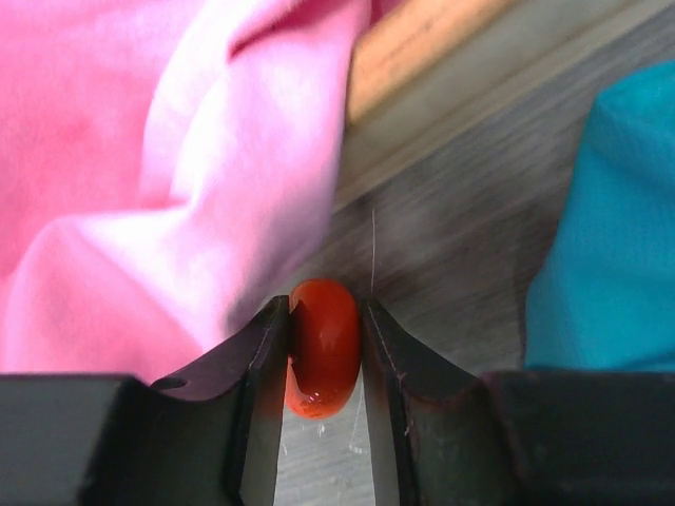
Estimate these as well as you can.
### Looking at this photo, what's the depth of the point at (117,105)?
14.2cm

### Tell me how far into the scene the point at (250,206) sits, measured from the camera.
9.1cm

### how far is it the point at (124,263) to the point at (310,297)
5.7cm

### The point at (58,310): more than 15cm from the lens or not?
no

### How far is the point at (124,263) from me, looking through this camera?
10.5cm

